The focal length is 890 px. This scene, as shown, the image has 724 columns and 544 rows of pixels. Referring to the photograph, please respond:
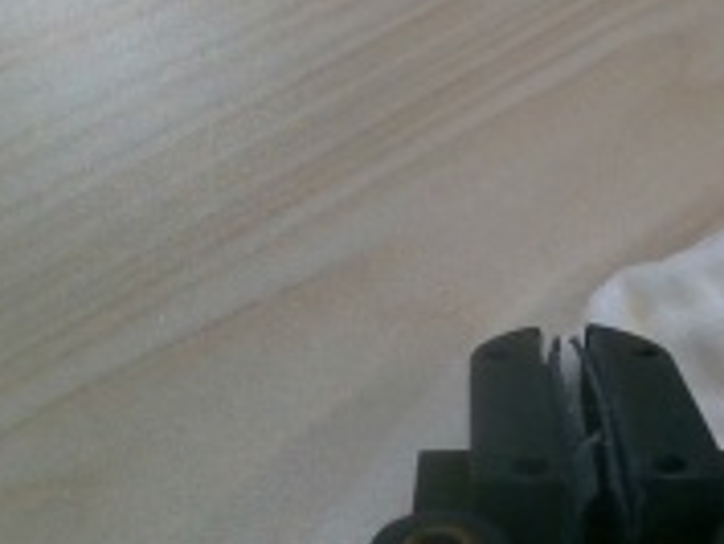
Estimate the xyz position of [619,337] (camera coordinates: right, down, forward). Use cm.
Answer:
(2.8, 0.7, 9.2)

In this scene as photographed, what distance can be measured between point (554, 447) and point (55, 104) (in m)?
0.107

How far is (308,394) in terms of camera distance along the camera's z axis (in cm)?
12.0

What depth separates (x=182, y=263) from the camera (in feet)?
0.434

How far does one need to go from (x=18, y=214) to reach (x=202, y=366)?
38 millimetres

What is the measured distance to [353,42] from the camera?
15.9 cm

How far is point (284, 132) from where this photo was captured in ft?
0.482

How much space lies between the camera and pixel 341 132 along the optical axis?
0.147m

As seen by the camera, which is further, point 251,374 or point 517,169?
point 517,169

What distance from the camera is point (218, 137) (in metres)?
0.147

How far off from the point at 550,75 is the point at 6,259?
9.1 cm

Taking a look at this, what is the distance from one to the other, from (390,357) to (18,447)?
0.048 metres

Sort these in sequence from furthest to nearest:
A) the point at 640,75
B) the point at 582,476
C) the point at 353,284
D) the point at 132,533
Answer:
the point at 640,75 → the point at 353,284 → the point at 132,533 → the point at 582,476

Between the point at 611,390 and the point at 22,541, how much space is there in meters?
0.073

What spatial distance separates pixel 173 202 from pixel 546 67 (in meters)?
0.067

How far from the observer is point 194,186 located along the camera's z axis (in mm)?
141

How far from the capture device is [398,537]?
70 millimetres

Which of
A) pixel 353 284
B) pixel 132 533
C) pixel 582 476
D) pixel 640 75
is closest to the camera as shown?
pixel 582 476

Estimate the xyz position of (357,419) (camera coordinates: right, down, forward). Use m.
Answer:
(0.000, 0.020, 0.118)

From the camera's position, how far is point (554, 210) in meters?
0.137

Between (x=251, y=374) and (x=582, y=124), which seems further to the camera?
(x=582, y=124)

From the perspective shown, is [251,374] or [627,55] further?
[627,55]

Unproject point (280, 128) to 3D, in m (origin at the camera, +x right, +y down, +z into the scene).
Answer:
(-0.012, -0.023, 0.147)
